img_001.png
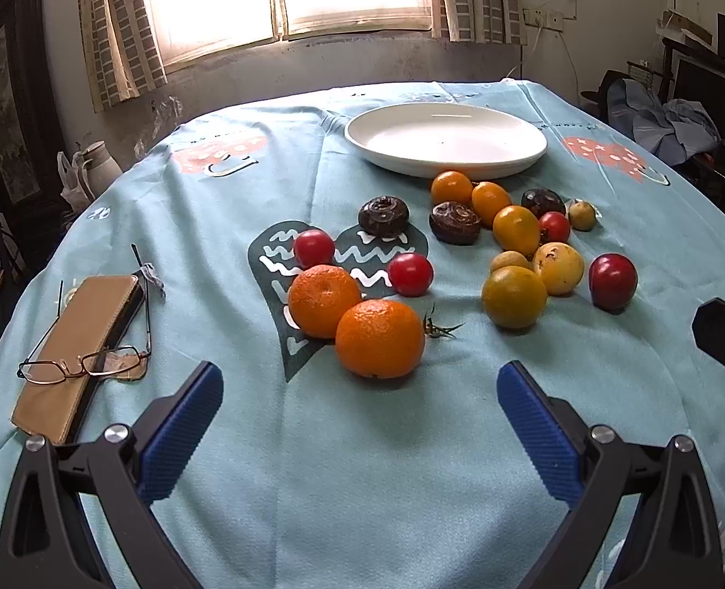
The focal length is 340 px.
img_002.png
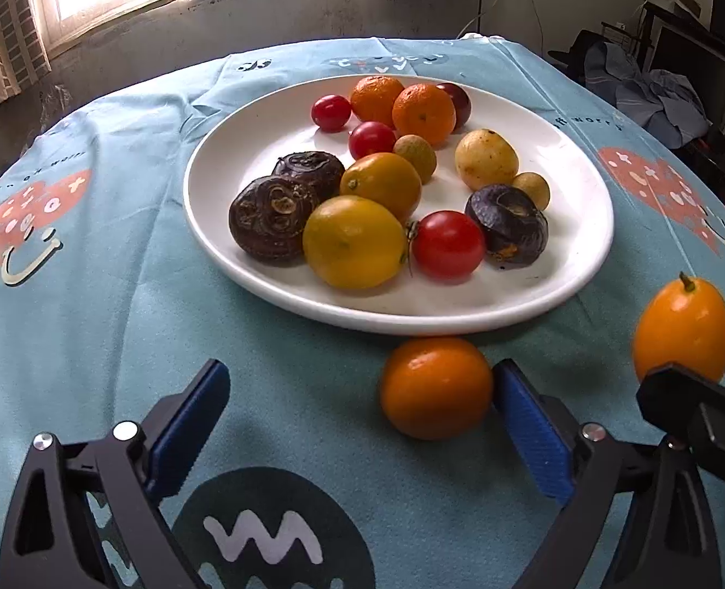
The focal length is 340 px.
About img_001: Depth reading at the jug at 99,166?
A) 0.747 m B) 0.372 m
A

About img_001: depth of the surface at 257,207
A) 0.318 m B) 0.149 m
A

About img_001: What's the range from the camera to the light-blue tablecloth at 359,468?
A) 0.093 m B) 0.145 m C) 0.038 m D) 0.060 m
B

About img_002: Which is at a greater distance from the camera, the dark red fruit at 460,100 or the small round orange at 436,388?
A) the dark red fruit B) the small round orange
A

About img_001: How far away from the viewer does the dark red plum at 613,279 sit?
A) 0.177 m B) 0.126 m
A

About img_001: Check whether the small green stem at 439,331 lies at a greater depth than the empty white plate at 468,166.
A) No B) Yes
A

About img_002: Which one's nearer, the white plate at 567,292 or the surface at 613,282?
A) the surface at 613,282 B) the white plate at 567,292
B

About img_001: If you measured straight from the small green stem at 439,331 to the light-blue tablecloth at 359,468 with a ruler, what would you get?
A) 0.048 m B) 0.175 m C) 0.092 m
C

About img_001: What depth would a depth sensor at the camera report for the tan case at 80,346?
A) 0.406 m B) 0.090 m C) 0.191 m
C

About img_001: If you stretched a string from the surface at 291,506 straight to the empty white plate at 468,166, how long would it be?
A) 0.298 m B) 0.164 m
A

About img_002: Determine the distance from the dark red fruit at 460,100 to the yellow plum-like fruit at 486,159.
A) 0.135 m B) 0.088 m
B

